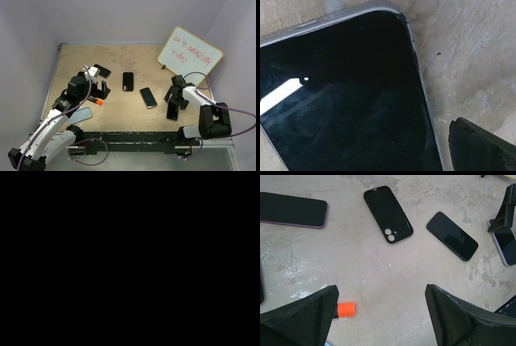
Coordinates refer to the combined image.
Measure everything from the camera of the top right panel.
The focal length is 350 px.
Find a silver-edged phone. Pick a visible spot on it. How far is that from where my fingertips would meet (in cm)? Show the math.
Where the fingertips would meet: pixel (346, 124), depth ~ 15.0 cm
Silver-edged phone: pixel (348, 132), depth ~ 15.5 cm
Ahead = object depth - fingertip depth = 15.5 - 15.0 = 0.5 cm
Right of the fingertips ~ 0.1 cm
Down from the fingertips ~ 0.4 cm
Straight-line distance = sqrt(ahead**2 + right**2 + down**2) = sqrt(0.5**2 + 0.1**2 + 0.4**2) = 0.6 cm
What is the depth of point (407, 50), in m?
0.135
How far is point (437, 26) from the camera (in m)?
0.135
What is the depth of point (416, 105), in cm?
14.9
